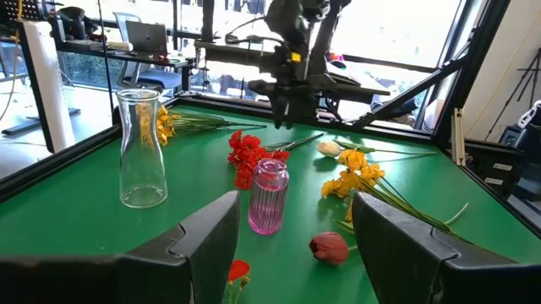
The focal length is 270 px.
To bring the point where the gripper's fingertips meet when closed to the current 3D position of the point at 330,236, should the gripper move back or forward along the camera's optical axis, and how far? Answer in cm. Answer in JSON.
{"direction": "forward", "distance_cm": 20.9}

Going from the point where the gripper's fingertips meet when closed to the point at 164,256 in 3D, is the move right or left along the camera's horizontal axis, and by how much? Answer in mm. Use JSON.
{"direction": "left", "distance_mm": 33}

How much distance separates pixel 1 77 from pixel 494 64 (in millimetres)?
5323

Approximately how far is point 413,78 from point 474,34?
120.40 inches

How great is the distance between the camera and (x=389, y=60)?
328.1 cm

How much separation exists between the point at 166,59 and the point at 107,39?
0.67 metres

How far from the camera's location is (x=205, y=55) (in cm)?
107.0

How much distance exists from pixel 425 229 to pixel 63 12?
2888 mm

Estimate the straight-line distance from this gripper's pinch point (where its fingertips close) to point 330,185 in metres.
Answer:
0.33

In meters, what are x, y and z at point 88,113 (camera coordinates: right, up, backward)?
(-1.925, 0.430, -2.826)

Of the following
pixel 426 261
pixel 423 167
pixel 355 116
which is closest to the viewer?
pixel 426 261

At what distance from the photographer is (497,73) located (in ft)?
9.40

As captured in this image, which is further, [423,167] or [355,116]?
[355,116]

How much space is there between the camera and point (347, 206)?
0.42 meters

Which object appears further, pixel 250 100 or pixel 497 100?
pixel 497 100

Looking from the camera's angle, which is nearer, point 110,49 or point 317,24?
point 317,24

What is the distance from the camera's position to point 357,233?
98 mm

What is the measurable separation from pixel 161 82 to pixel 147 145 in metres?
2.78

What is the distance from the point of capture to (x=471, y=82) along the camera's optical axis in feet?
2.14

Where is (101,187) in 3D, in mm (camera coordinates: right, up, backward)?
(-239, -46, -379)

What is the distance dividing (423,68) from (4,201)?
12.375ft

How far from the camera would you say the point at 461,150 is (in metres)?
0.65

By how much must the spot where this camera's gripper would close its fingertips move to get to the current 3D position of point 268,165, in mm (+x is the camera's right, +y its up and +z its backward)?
(-15, 7, -190)

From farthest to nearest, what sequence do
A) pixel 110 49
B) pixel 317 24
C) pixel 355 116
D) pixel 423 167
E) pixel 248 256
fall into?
pixel 110 49 > pixel 355 116 > pixel 423 167 > pixel 317 24 > pixel 248 256

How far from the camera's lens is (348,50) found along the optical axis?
3.30 meters

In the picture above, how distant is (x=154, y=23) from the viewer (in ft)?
7.05

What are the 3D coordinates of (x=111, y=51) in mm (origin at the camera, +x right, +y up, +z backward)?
(-1147, 729, -1920)
